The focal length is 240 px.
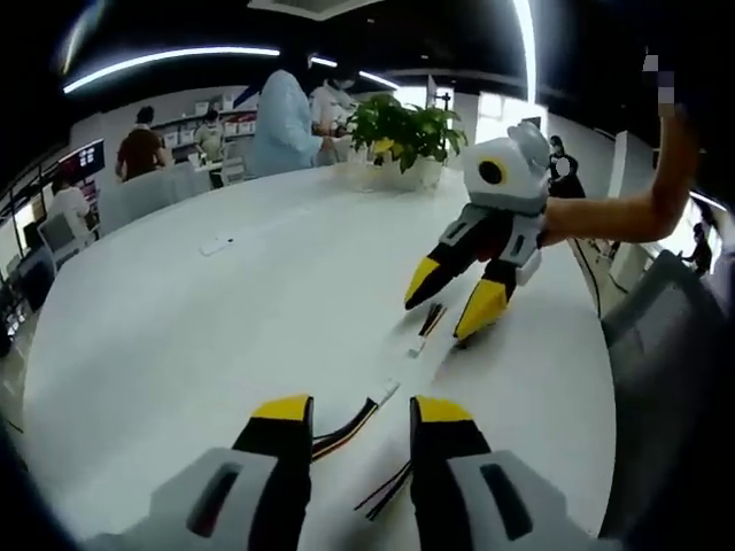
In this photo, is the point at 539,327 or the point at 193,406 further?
the point at 539,327

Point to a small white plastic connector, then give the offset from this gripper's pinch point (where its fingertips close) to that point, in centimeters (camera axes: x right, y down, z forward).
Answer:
[385, 392], offset (1.6, 2.9, 3.9)

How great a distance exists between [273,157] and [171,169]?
53.3cm

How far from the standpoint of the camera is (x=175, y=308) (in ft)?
0.703

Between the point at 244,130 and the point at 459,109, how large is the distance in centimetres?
445.4

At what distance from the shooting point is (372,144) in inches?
25.73

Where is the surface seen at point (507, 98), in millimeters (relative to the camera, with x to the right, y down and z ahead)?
(2831, -3703, 3157)

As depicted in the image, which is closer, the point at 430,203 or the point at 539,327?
the point at 539,327

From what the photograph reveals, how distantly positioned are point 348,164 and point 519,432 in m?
0.858

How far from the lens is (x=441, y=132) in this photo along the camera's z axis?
0.584m

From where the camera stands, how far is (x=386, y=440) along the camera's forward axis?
0.131m

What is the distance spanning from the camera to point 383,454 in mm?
123

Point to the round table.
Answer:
(172, 333)

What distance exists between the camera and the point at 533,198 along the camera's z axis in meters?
0.157

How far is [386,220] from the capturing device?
46.7 cm

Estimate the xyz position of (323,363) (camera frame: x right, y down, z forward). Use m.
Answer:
(-0.034, 0.064, 0.182)

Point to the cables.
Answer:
(345,427)

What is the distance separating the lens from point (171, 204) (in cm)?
68.1

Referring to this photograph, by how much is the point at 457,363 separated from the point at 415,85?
603.1 centimetres

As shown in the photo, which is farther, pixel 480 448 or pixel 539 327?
pixel 539 327
